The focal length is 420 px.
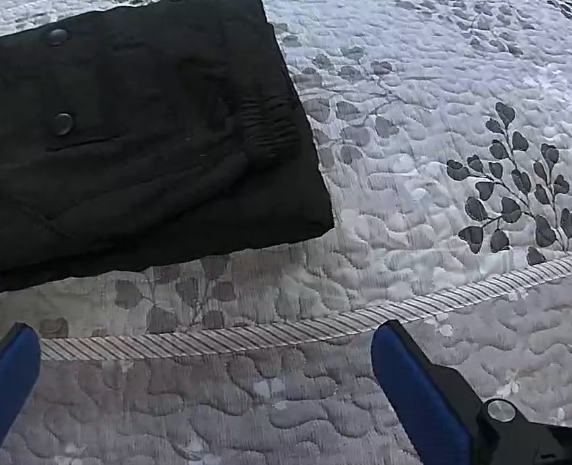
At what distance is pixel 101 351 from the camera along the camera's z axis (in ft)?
0.771

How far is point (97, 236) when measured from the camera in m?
0.207

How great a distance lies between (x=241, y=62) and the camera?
0.236 meters

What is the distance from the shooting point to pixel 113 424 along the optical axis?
0.710 feet

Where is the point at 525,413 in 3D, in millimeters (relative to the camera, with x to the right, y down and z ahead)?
(167, 121, 231)

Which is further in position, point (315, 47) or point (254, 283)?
point (315, 47)

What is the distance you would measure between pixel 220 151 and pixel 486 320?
0.679 feet

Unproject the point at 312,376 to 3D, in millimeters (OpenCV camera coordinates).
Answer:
(18, 85, 240)

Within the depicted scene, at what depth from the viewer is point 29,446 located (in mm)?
201

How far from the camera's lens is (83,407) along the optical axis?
21.9 cm

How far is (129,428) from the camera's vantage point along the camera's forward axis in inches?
8.51

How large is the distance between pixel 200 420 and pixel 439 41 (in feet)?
1.296

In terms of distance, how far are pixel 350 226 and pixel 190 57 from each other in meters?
0.151

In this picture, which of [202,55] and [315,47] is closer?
[202,55]

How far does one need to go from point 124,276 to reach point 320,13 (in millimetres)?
319

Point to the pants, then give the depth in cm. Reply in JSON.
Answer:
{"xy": [105, 144], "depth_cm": 22.2}

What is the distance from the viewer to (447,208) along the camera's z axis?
0.292 meters

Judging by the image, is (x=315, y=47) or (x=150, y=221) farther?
(x=315, y=47)
